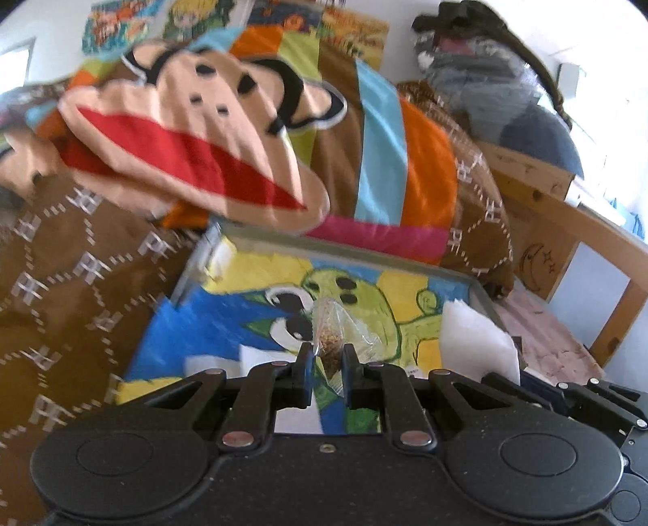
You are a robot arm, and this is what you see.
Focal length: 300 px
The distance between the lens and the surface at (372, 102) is 38.3 cm.
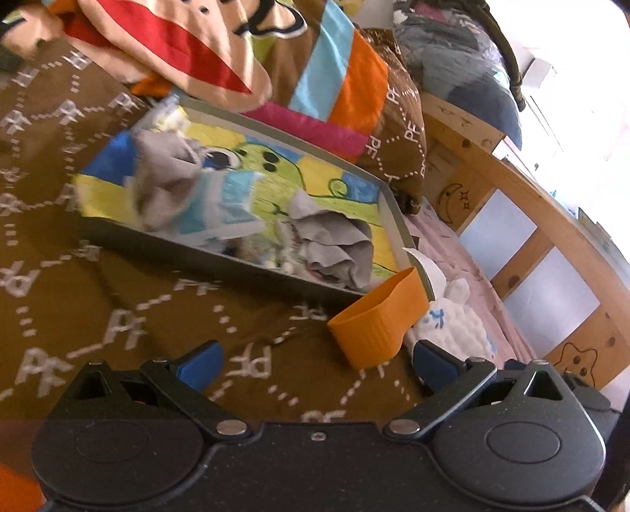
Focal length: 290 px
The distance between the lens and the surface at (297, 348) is 21.5 cm.
